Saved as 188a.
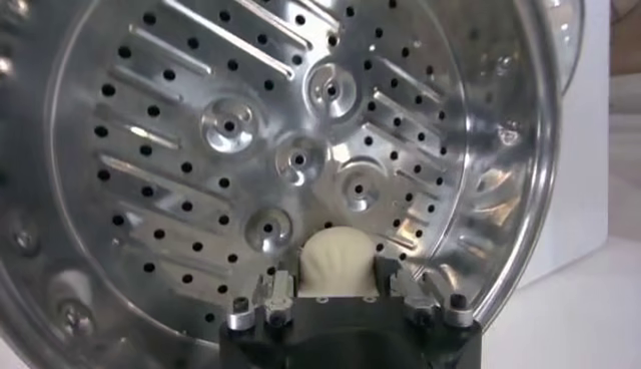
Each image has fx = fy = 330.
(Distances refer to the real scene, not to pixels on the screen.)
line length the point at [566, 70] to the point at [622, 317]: 0.36 m
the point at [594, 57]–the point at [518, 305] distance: 0.40 m
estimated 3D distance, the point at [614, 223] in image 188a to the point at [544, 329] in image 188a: 0.31 m
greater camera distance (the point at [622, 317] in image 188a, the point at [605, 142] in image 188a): the point at [605, 142] in image 188a
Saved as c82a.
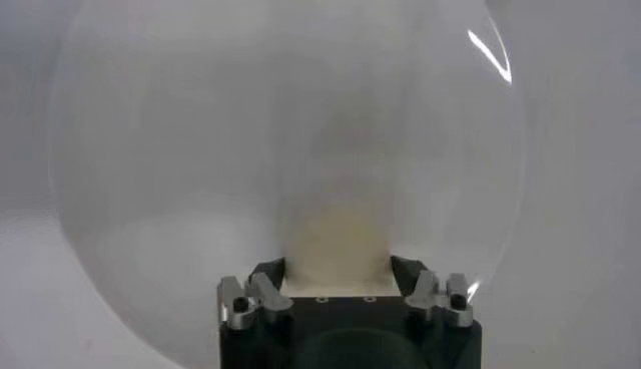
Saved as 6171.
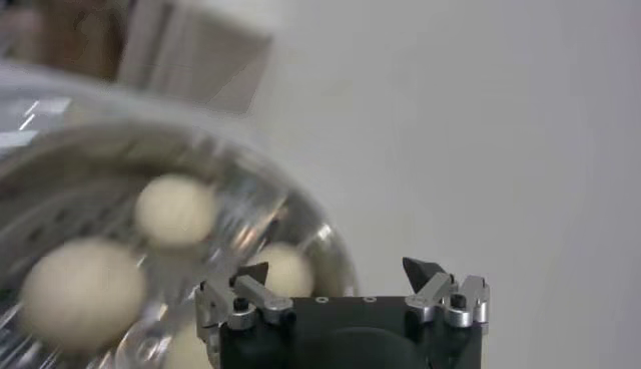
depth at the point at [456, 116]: 0.47 m
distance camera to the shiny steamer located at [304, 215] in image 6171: 0.38 m
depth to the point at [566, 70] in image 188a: 0.49 m
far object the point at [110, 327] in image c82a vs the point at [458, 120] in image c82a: the point at [458, 120] in image c82a
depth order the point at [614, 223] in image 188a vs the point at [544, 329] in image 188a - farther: the point at [614, 223] in image 188a
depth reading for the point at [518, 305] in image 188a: 0.51 m
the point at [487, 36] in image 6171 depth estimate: 0.44 m
